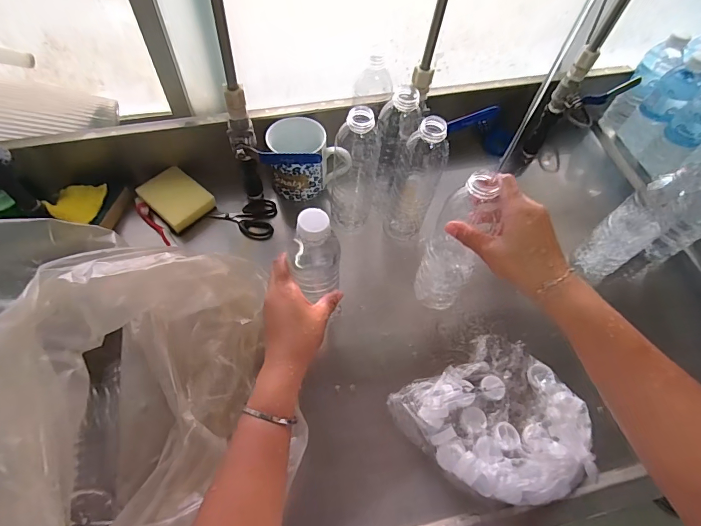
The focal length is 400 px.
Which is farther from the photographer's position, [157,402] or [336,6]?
[336,6]

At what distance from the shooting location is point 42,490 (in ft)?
1.10

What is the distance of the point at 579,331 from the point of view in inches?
14.32

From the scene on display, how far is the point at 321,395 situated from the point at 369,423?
0.07 m

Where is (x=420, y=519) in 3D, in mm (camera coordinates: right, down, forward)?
(79, 293, 461)

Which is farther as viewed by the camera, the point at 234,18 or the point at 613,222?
the point at 234,18

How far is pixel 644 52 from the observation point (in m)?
0.75

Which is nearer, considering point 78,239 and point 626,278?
point 78,239

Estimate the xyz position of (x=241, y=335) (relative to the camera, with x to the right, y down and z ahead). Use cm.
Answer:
(-13.5, 9.0, 49.0)

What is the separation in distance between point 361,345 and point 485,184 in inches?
10.45

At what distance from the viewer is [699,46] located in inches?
28.39

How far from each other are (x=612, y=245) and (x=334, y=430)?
17.75 inches

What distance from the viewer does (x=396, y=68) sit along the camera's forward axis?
705mm

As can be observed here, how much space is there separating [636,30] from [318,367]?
0.80m

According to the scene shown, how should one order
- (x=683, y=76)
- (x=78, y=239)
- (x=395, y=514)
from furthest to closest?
1. (x=683, y=76)
2. (x=78, y=239)
3. (x=395, y=514)

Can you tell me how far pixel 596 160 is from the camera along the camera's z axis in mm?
820

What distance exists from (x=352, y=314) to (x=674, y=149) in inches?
24.94

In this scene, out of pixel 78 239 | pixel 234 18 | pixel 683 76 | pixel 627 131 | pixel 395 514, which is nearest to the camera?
pixel 395 514

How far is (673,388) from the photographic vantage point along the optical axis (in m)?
0.33

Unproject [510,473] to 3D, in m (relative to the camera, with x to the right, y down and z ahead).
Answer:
(0.178, 0.236, 0.456)

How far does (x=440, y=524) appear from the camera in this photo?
44.6 cm

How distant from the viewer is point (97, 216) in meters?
0.58

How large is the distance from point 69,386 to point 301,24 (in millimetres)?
616
